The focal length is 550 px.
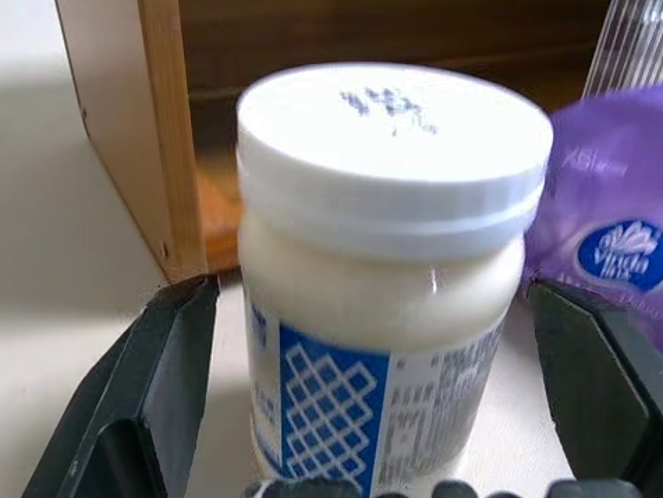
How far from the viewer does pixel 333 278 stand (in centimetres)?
8.5

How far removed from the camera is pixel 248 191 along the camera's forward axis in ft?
0.294

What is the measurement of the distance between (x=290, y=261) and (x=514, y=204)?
36mm

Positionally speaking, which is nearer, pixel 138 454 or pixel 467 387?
pixel 138 454

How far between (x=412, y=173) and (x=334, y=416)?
0.050 m

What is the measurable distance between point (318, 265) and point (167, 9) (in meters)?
0.090

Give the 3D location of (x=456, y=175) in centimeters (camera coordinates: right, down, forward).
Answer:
(1.7, -1.0, 7.5)

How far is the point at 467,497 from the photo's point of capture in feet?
0.198

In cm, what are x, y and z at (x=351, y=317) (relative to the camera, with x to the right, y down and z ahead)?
(0.3, 1.1, 8.7)

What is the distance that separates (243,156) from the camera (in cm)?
8.8

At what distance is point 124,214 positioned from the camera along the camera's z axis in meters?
0.238

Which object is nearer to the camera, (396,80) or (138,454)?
(138,454)

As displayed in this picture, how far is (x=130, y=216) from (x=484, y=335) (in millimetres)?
181

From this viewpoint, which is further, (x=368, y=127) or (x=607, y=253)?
(x=607, y=253)

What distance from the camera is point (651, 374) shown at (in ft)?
0.236

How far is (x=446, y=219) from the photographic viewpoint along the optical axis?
7.7cm

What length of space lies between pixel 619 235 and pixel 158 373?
13.9cm

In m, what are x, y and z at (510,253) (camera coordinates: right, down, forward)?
(0.031, 0.001, 0.093)

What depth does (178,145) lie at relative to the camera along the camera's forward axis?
0.536ft

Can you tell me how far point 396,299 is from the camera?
8.5 centimetres

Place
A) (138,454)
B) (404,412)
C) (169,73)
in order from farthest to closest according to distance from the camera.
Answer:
1. (169,73)
2. (404,412)
3. (138,454)

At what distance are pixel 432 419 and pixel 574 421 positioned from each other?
0.026 metres

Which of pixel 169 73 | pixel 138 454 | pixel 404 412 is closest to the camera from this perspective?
pixel 138 454
